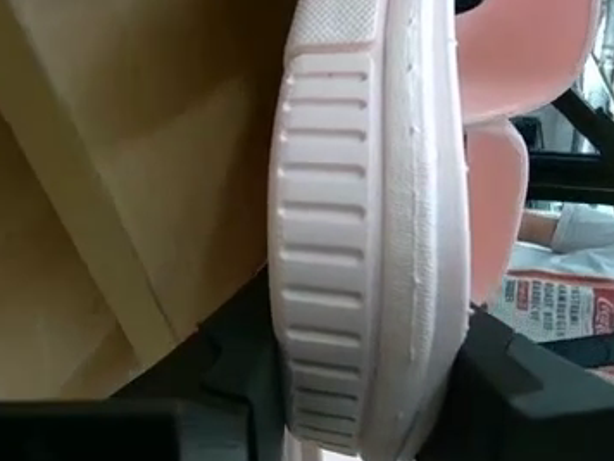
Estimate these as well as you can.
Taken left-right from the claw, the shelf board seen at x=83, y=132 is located 1.6 inches to the left.
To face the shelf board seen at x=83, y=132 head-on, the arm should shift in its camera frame up.
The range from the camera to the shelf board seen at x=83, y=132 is 3.2 inches.
